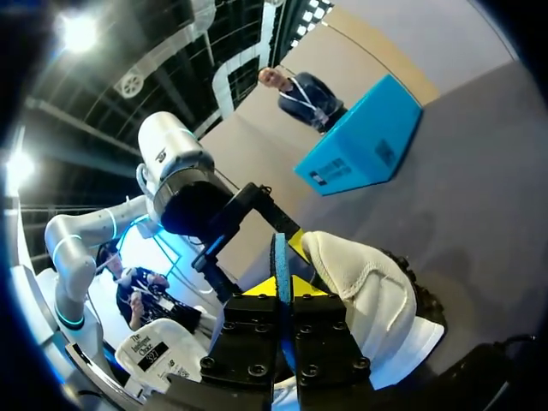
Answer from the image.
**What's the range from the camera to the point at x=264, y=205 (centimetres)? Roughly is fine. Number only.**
19

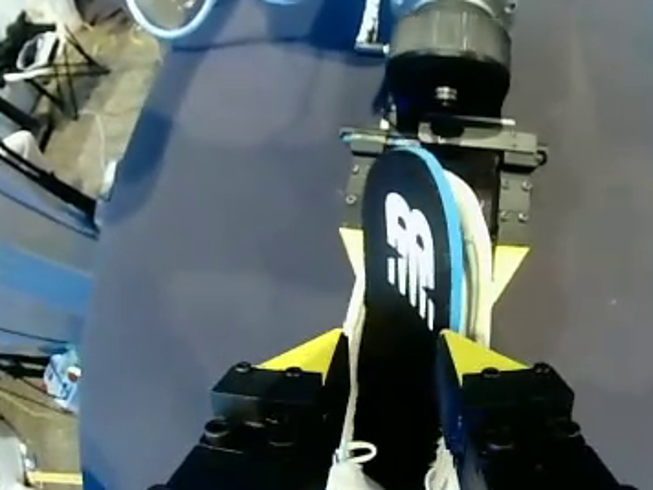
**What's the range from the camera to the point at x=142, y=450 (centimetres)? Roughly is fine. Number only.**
31

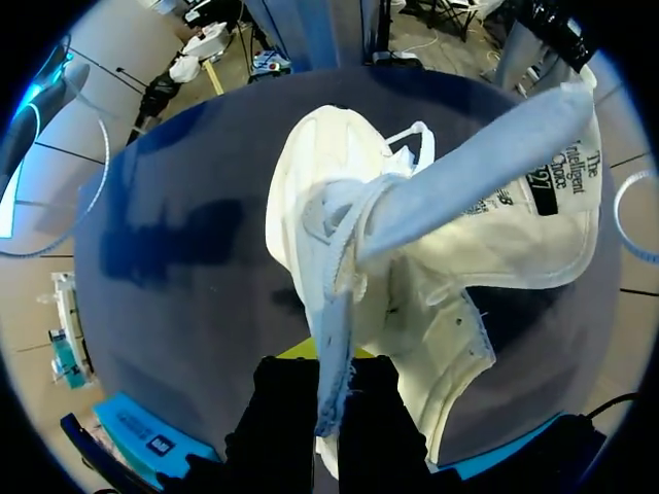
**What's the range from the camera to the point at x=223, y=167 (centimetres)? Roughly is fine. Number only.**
25

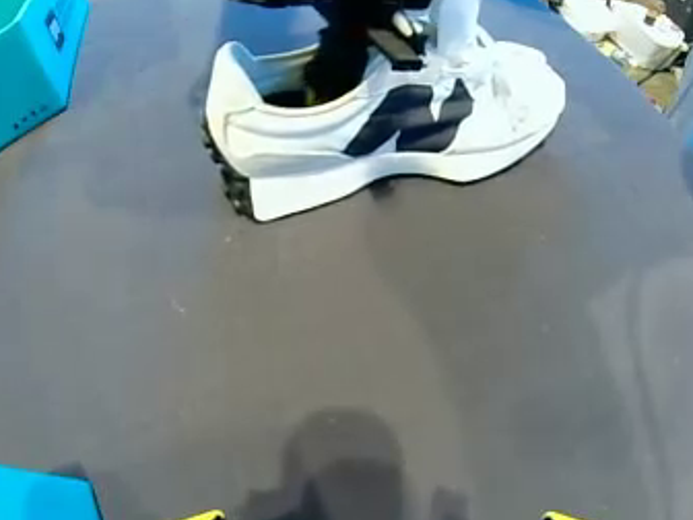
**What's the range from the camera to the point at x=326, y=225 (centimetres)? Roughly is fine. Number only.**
31

